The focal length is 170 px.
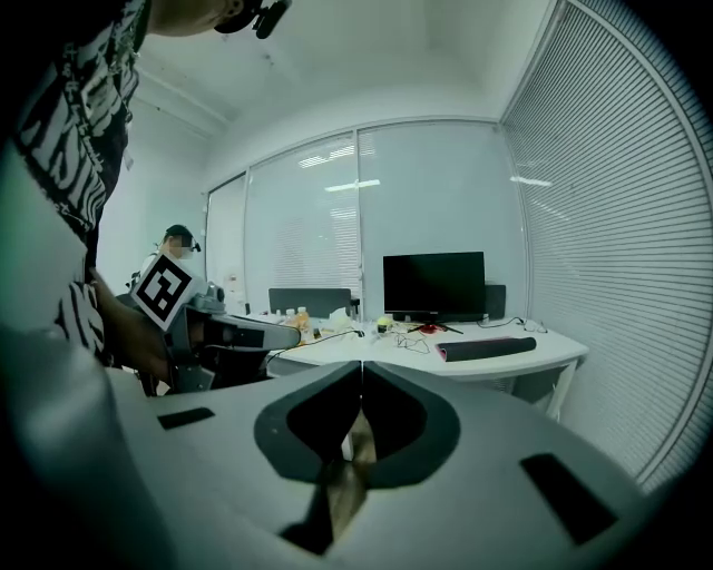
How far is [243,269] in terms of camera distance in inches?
63.97

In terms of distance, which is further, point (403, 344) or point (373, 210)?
point (373, 210)

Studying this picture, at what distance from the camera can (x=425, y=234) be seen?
3.747 feet

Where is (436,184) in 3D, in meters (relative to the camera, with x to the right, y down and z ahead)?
(0.571, -0.716, 1.094)

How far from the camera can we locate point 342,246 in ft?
4.323

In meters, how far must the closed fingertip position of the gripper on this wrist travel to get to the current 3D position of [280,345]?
0.107

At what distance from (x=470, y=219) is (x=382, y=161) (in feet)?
2.688

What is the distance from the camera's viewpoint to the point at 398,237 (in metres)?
1.196

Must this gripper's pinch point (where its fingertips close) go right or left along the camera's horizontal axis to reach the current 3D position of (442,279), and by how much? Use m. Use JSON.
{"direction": "right", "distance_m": 0.510}

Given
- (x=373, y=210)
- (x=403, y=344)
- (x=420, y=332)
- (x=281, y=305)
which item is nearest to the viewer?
(x=403, y=344)

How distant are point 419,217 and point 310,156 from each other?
119.6cm

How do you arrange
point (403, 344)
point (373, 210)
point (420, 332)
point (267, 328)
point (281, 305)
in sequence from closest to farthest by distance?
point (267, 328) → point (403, 344) → point (420, 332) → point (373, 210) → point (281, 305)

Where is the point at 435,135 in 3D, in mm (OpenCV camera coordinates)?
(620, -1193, 1059)

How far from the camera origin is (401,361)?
0.653 m

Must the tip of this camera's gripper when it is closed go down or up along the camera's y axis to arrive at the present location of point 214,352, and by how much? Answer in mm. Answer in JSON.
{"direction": "down", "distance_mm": 28}

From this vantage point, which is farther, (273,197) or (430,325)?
(273,197)

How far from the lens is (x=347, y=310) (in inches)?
48.64

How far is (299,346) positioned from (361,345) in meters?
0.327

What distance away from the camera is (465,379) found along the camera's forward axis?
531 millimetres

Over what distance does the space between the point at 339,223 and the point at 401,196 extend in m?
0.530

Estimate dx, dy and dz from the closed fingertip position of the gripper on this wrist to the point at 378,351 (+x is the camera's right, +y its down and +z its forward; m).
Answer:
(0.095, 0.285, 0.651)

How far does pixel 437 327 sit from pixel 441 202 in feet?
2.902

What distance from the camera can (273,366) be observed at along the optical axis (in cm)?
78.7

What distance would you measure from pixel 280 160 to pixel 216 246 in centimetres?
137.6

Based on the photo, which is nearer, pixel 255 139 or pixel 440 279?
pixel 440 279

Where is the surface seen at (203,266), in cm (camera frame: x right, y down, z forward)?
(-223.6, -19.2, 189.5)

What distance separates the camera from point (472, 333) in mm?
850
